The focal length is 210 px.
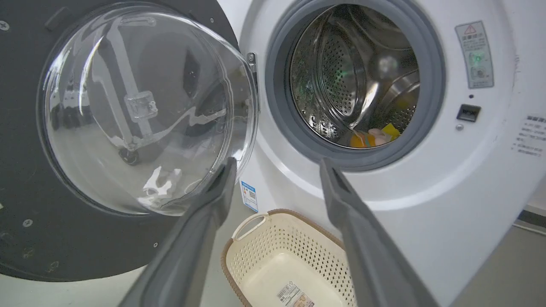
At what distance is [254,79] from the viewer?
49.5 centimetres

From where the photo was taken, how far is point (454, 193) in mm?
307

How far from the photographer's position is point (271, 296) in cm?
52.6

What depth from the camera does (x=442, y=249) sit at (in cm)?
35.1

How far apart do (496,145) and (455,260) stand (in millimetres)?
220

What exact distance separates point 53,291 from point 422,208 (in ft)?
3.15

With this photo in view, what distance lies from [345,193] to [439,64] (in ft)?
1.00

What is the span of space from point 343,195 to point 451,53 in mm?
310

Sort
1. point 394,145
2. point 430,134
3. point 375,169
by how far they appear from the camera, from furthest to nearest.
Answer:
point 375,169
point 394,145
point 430,134

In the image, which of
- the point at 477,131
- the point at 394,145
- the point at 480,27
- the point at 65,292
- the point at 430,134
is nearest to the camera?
the point at 480,27

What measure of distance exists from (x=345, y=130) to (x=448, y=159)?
476mm

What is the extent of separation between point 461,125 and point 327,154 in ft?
0.79

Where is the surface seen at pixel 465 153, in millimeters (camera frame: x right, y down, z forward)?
(281, 3, 292)

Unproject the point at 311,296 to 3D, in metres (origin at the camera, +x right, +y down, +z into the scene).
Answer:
(0.101, 0.369, 0.523)

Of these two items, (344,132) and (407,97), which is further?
(344,132)

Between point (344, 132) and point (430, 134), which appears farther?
point (344, 132)

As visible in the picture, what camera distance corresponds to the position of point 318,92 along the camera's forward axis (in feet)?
2.65

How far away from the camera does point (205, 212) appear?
0.257 ft

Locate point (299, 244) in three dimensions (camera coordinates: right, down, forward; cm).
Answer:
(8.1, 26.7, 59.7)

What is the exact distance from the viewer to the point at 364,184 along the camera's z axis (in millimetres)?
425

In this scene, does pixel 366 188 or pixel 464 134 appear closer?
pixel 464 134

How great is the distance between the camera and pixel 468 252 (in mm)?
325

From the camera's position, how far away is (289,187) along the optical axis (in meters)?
0.56
